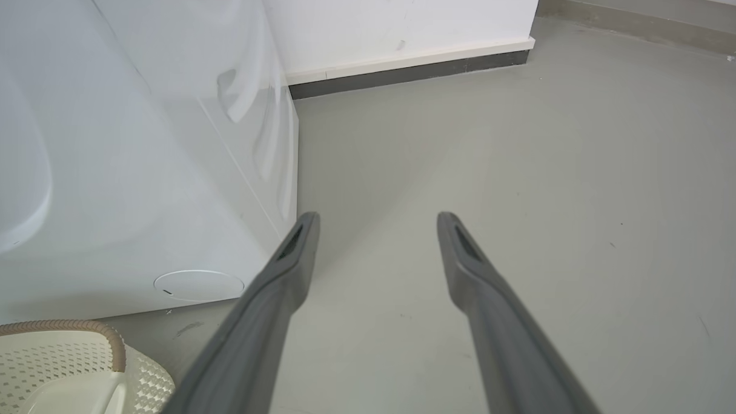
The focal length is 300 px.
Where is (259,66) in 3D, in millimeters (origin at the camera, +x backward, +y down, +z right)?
(-502, -237, -184)

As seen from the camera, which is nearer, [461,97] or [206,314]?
[206,314]

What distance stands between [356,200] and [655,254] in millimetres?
530

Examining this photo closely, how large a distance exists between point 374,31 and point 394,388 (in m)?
0.777

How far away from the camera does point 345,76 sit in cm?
82.6

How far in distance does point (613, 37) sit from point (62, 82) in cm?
131.8

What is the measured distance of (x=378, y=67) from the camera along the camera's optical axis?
80.9 centimetres

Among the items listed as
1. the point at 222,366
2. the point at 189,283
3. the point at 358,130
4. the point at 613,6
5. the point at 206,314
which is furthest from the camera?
the point at 613,6

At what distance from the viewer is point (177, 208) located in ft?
0.966

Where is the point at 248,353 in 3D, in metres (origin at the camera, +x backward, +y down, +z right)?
(-0.065, 0.032, -0.026)

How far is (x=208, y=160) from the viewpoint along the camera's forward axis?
0.274 meters

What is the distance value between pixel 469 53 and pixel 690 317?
73.4cm

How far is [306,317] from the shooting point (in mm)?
479

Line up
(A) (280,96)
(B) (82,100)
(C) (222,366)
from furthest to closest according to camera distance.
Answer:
(A) (280,96) → (B) (82,100) → (C) (222,366)

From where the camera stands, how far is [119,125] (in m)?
0.217

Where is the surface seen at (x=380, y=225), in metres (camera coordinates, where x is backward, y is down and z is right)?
(-0.573, 0.034, 0.024)

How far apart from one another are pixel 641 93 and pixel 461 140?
0.512 m

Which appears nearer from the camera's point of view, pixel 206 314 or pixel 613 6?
pixel 206 314

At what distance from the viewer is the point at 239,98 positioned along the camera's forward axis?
38.3 centimetres

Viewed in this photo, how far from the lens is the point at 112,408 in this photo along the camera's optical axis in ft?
0.961

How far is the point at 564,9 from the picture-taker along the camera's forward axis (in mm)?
1030

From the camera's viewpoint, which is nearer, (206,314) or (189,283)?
(189,283)

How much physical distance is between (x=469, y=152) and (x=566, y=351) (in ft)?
1.375
